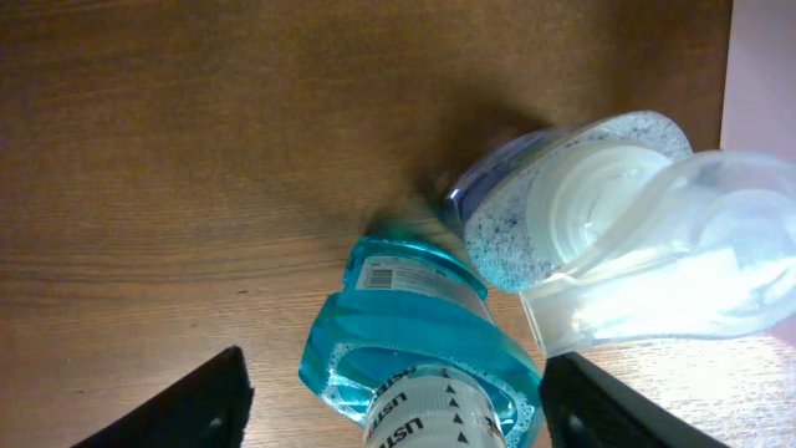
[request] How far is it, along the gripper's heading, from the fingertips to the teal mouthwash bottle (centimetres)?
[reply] 1.8 cm.
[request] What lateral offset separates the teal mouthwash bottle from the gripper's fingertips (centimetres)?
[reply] Right by 1.6 cm.
